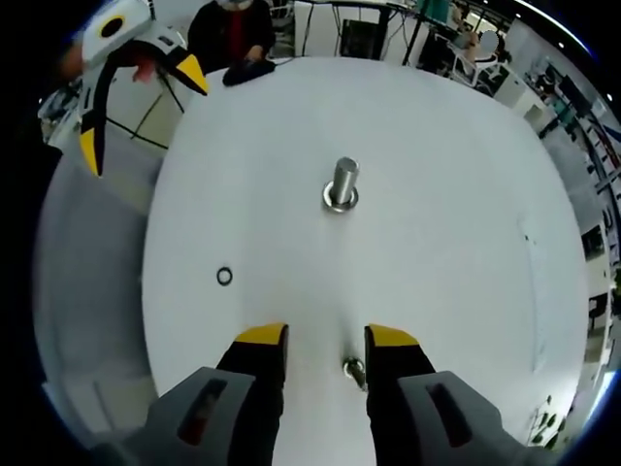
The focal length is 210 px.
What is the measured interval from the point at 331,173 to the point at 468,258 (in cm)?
19.8

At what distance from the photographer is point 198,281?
0.184 metres

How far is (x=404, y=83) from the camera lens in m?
0.320

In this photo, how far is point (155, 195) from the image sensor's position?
214 mm

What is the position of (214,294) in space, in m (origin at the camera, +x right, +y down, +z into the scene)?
(-0.102, 0.057, 0.181)

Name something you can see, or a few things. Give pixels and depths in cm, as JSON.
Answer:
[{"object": "large upright bolt", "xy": [340, 185], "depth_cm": 17.3}, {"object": "small upright bolt", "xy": [354, 369], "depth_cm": 14.9}]

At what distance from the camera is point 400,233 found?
209mm

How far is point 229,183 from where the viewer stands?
22.1 cm

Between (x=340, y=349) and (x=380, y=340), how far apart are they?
10.3 cm

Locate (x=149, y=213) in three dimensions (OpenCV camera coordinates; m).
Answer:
(-0.223, -0.032, 0.206)

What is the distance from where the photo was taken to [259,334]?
0.301 ft

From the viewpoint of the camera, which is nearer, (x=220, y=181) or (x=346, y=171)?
(x=346, y=171)

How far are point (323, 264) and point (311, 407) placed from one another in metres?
0.146

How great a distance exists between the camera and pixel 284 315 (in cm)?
17.9

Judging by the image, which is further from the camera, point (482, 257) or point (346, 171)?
point (482, 257)

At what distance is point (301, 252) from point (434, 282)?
14.5 centimetres

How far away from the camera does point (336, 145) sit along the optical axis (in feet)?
0.803

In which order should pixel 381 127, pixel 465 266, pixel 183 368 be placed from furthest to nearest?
pixel 381 127
pixel 465 266
pixel 183 368
